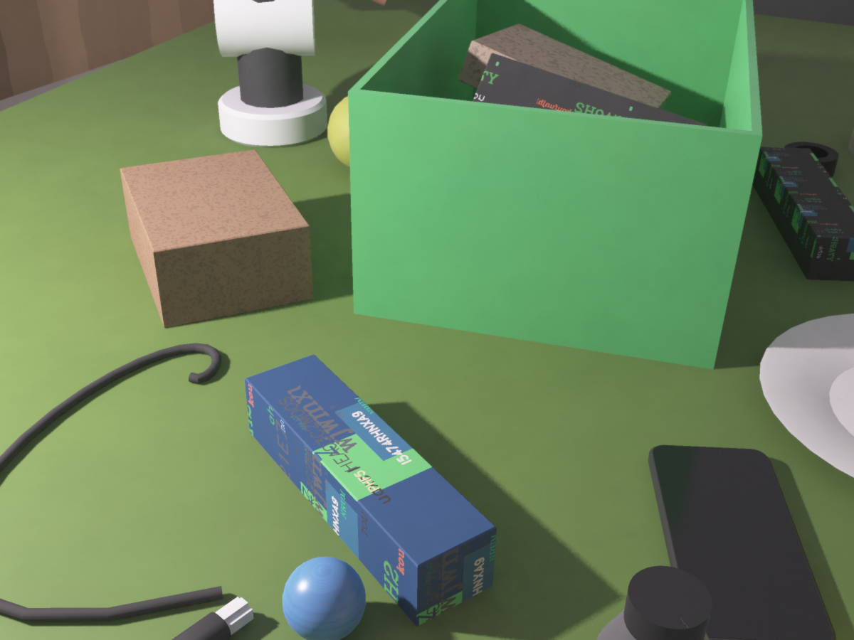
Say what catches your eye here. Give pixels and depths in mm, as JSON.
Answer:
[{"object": "phone", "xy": [737, 542], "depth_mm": 525}]

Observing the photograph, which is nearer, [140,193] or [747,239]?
[140,193]

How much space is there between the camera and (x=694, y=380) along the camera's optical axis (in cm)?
66.6

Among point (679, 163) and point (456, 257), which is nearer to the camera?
point (679, 163)

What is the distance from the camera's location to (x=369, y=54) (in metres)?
1.269

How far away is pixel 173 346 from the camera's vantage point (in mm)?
678

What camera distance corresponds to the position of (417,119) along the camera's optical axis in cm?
63.8

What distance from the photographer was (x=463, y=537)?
478 millimetres

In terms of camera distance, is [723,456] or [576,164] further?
[576,164]

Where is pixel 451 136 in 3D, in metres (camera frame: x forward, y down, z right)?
(0.638, -0.119, 0.016)

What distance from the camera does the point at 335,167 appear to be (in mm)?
959

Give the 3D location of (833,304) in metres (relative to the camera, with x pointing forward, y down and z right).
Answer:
(0.754, -0.012, 0.311)

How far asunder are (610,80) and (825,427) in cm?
36.1

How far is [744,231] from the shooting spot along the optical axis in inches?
33.74

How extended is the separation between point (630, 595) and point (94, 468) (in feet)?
1.147

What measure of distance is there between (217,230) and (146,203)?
0.246ft

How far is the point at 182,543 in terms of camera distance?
0.529m

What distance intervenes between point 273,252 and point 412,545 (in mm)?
305
